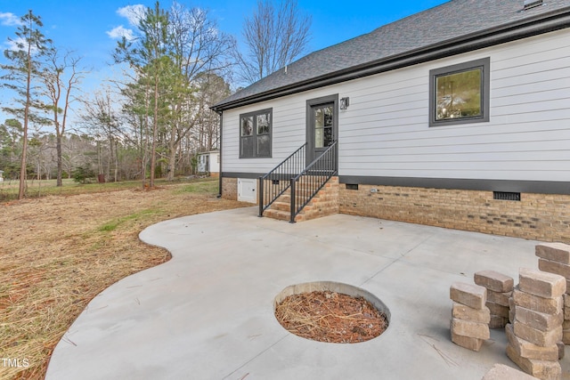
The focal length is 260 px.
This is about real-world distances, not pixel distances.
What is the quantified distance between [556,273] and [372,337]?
1239 millimetres

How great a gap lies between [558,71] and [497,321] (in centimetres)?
465

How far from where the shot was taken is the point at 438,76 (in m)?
5.32

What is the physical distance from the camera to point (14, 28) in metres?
10.0

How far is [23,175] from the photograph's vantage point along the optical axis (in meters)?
10.0

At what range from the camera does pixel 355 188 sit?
669 centimetres

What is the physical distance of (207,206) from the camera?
26.8 ft

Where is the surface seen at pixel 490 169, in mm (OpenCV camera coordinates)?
(3772, -376, 4801)

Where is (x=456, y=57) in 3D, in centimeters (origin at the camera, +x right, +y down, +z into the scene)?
(334, -258, 508)

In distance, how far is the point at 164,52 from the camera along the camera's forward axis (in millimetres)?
13539

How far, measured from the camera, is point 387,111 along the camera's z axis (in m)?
6.00

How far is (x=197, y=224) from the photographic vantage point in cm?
556

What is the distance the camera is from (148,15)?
1260 centimetres

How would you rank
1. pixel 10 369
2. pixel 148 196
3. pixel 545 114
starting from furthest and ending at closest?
pixel 148 196 → pixel 545 114 → pixel 10 369

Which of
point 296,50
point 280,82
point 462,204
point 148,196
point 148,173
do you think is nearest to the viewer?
point 462,204

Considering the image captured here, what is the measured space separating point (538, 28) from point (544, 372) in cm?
528

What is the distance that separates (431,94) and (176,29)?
17721 millimetres

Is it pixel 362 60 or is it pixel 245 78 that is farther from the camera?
pixel 245 78

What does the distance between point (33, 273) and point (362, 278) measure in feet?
12.6

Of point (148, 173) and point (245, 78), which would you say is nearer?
point (245, 78)

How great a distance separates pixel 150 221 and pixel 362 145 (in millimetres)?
5341

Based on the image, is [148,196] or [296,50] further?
[296,50]

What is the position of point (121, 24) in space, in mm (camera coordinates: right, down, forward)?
(-8455, -8570, 13516)
